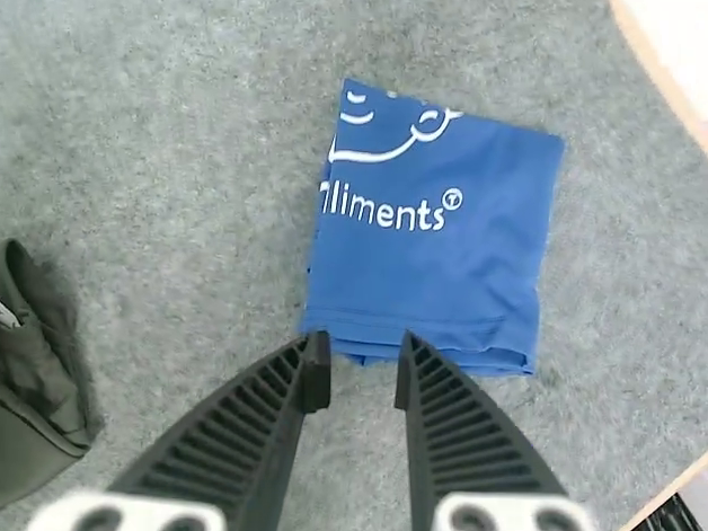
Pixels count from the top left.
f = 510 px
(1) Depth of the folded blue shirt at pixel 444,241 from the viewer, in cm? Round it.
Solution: 32
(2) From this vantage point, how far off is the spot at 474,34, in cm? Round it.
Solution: 36
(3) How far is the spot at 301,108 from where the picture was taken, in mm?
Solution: 339
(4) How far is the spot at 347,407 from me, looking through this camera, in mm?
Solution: 315
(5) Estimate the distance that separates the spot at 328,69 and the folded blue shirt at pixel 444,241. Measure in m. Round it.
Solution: 0.14
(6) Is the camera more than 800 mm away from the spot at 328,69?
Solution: No.
